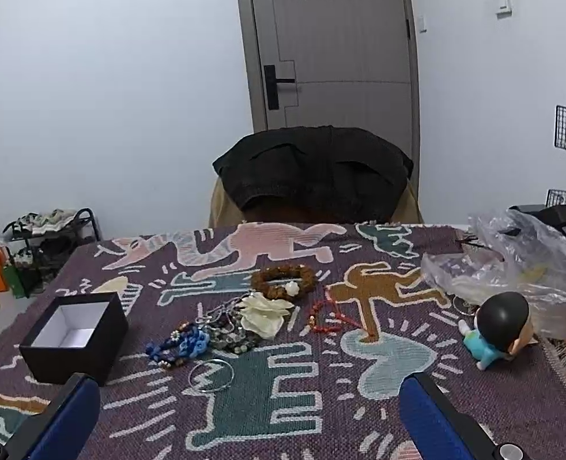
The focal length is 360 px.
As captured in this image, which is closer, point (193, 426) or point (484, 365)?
point (193, 426)

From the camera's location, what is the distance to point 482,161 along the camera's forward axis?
47.33 inches

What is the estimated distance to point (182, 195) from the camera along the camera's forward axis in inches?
76.55

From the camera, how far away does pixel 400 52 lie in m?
1.649

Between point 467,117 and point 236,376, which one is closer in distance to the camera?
point 236,376

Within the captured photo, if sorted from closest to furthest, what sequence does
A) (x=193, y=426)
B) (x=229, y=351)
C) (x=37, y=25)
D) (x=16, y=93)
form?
(x=193, y=426), (x=229, y=351), (x=37, y=25), (x=16, y=93)

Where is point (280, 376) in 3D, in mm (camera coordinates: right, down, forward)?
(-1, 155, 356)

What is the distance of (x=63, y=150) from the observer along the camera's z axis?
178.5 centimetres

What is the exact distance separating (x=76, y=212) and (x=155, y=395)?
1.864 m

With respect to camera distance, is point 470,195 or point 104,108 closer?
point 470,195

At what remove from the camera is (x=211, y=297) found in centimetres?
50.7

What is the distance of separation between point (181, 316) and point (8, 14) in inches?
91.05

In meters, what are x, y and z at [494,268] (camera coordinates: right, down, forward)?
(0.270, 0.040, 0.393)

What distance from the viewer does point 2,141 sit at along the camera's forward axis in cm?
171.1

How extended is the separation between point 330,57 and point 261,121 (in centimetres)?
49.9

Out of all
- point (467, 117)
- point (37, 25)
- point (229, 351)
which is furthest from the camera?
point (37, 25)

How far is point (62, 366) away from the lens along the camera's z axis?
12.82 inches

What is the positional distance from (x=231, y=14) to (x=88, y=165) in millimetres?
1164

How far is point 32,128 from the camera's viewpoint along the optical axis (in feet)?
5.604

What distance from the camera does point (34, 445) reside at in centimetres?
5.7

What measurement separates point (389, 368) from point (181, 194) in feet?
5.808

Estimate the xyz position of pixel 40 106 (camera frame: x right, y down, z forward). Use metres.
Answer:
(-1.399, -0.793, 1.662)

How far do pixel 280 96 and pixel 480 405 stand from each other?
170.2 centimetres
